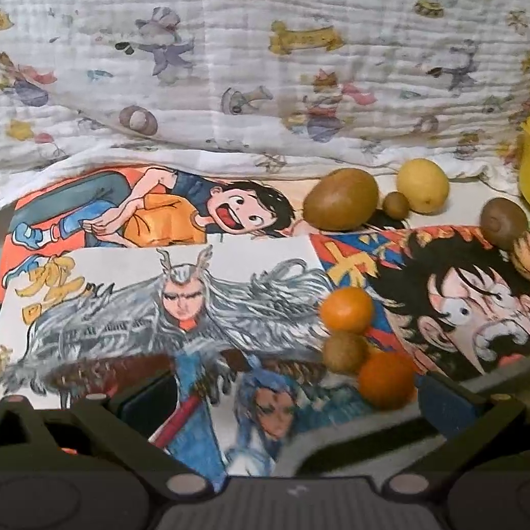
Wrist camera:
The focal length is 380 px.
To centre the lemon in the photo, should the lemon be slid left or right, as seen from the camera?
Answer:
left
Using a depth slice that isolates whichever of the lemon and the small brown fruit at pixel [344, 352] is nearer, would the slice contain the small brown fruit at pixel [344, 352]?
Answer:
yes
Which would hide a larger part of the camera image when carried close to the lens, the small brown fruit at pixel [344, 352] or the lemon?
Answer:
the lemon
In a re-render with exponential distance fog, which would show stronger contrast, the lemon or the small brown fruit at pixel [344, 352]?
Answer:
the small brown fruit
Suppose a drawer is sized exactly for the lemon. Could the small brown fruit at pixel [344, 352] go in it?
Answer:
yes
